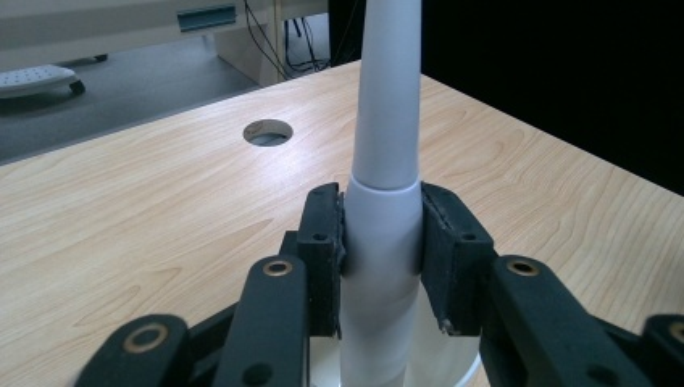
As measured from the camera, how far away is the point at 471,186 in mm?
314

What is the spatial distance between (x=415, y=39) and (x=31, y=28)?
4.198 ft

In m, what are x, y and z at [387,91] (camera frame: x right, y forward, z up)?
(0.011, 0.080, 0.023)

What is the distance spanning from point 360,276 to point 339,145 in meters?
0.264

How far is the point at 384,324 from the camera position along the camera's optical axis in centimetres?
10.4

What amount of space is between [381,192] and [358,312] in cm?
3.8

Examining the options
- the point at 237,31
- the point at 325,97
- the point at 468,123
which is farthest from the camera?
the point at 237,31

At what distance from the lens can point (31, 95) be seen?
1.448 m

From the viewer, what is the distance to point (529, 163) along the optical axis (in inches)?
13.61

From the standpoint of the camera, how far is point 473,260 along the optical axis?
0.075m

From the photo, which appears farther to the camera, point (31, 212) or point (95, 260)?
point (31, 212)

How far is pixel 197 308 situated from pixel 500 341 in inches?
7.45

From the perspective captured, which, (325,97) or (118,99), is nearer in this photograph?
(325,97)

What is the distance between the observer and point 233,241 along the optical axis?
0.822 feet

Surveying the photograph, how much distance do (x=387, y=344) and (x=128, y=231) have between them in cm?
22.0

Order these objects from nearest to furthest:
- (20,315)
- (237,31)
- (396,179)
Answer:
(396,179)
(20,315)
(237,31)

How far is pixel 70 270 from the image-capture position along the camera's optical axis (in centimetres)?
22.4

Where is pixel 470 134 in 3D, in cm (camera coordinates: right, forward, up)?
(14.2, 38.1, 6.4)

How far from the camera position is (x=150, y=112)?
142.9 cm

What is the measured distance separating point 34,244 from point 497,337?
0.294 meters

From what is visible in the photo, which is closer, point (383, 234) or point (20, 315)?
point (383, 234)

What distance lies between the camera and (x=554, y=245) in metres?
0.266

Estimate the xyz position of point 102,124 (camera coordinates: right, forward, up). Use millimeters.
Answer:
(-916, 1333, 261)
